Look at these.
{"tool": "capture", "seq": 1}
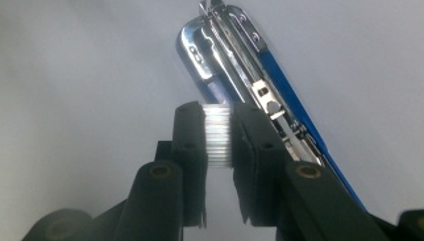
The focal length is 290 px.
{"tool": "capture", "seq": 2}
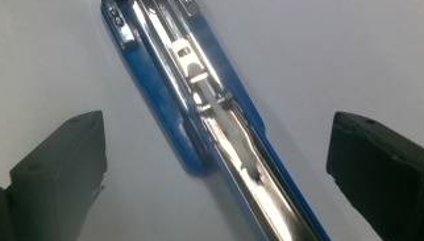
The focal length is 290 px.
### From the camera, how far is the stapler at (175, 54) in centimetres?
14.4 cm

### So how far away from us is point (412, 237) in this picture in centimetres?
7.1 cm

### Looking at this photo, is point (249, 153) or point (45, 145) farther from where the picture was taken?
Point (249, 153)

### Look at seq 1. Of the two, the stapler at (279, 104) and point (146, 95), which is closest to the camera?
The stapler at (279, 104)

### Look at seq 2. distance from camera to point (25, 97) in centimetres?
16.3 cm

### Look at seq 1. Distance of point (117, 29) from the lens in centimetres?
22.3 cm

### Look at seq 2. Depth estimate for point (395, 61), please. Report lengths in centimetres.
18.5 cm

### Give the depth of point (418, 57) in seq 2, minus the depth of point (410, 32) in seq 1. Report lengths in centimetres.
-3.8 cm

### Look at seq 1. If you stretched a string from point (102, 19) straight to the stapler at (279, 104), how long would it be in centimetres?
15.8 cm

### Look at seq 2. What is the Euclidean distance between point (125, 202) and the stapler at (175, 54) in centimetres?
8.1 cm

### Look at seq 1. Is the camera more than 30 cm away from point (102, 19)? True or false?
False

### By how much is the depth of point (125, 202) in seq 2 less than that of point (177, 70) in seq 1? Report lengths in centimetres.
6.7 cm

